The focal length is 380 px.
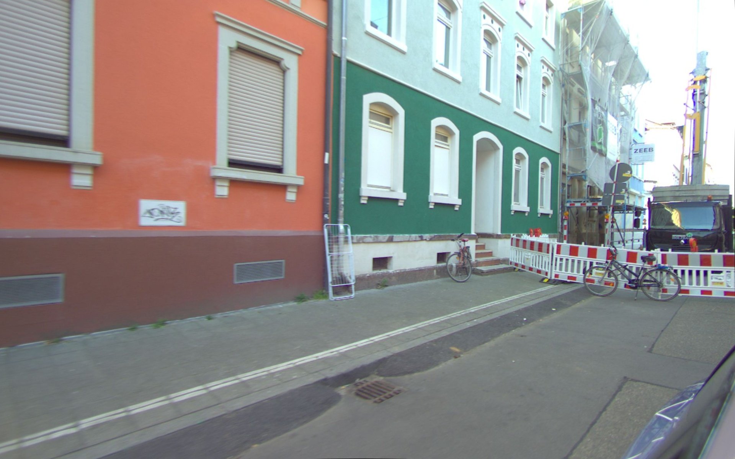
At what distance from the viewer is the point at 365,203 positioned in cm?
760

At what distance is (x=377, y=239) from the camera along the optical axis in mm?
7744

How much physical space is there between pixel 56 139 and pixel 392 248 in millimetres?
5831

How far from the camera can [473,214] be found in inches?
421

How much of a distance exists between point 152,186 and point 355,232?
3.63m

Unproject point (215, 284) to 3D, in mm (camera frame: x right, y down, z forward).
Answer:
(-2064, 810, 5346)

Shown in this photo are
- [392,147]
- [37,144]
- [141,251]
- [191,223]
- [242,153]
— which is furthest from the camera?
[392,147]

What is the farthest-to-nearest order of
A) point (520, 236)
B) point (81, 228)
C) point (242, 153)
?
point (520, 236), point (242, 153), point (81, 228)

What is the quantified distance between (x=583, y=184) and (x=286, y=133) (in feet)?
55.2

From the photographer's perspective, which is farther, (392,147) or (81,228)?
(392,147)

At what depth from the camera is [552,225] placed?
15.1 metres

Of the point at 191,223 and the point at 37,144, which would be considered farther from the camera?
the point at 191,223

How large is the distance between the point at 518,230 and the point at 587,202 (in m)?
4.32

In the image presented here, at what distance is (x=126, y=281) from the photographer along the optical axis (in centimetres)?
458

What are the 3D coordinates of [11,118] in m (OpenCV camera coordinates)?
(-3.69, -1.08, 3.99)

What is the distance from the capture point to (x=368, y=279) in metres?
7.60

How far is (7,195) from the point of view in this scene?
12.8 feet

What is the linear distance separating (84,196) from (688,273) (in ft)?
54.2

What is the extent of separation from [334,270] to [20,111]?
15.5 ft

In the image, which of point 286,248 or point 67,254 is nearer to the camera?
point 67,254

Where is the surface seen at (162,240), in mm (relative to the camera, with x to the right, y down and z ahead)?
(-2551, 191, 4855)

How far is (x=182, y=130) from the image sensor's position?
5.12m

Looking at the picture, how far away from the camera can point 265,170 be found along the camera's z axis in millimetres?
5870
